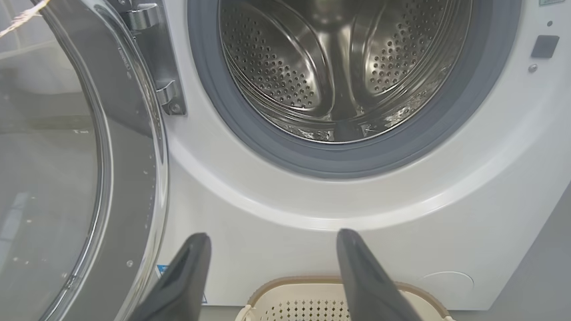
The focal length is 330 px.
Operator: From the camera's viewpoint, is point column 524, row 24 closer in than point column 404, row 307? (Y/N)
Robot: N
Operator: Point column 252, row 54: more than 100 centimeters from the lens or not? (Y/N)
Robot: N
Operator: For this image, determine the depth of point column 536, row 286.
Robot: 60.9 centimeters
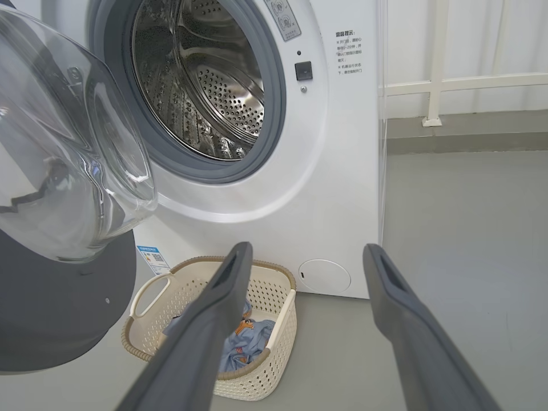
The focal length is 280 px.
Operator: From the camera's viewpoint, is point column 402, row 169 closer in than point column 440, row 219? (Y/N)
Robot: N
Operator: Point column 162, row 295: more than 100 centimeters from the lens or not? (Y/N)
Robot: N
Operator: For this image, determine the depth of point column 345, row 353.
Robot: 50.4 centimeters
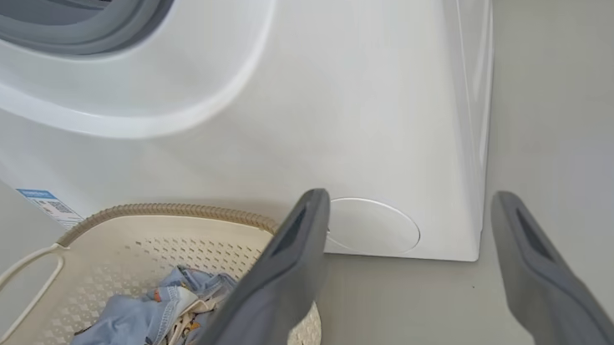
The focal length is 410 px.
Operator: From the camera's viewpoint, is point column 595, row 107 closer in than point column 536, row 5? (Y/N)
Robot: Y
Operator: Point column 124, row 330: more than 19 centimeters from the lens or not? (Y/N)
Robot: Y
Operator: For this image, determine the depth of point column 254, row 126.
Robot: 33.9 centimeters
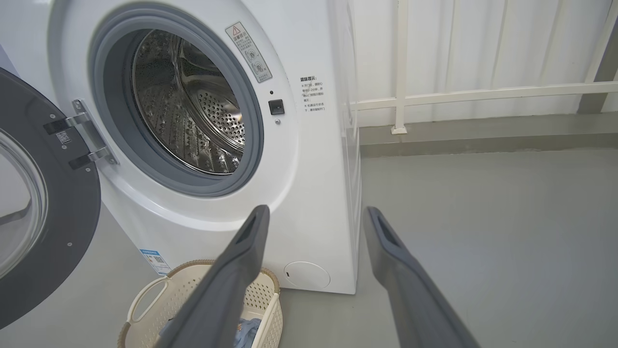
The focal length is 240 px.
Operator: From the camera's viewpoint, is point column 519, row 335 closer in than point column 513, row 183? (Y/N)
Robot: Y
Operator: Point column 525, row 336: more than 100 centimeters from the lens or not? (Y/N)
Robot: N
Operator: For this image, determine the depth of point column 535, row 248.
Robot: 57.7 centimeters
